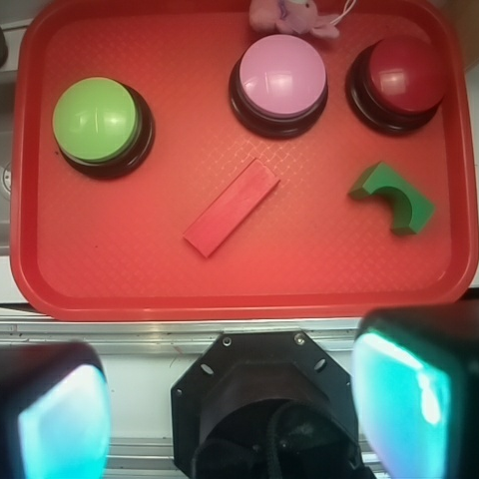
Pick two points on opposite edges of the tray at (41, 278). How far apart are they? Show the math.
True size: about 41.1 cm
Opposite edges: (13, 160), (472, 160)
Size in pixels = 472 - 13 = 459 px
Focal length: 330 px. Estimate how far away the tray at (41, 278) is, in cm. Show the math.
Depth = focal length * true size / size in pixels = 330 * 41.1 / 459 = 29.5 cm
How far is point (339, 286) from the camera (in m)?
0.29
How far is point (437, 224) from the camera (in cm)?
29.9
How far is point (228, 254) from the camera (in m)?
0.29
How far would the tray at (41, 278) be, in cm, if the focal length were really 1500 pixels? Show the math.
Depth = focal length * true size / size in pixels = 1500 * 41.1 / 459 = 134.3 cm
